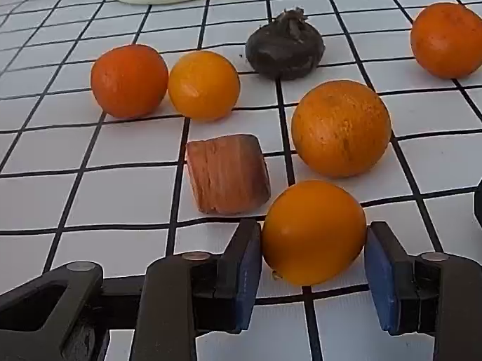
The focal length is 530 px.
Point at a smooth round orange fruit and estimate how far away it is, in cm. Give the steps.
Pixel: (313, 235)
Edge pixels: (279, 275), (345, 190)
Size in the image = sqrt((345 - 279)^2 + (275 - 190)^2) = 108 px
Actual size: about 3.2 cm
Depth = focal length * actual size / size in the image = 530 * 3.2 / 108 = 15.7 cm
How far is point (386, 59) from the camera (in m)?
0.308
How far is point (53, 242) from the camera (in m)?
0.184
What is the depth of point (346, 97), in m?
0.205
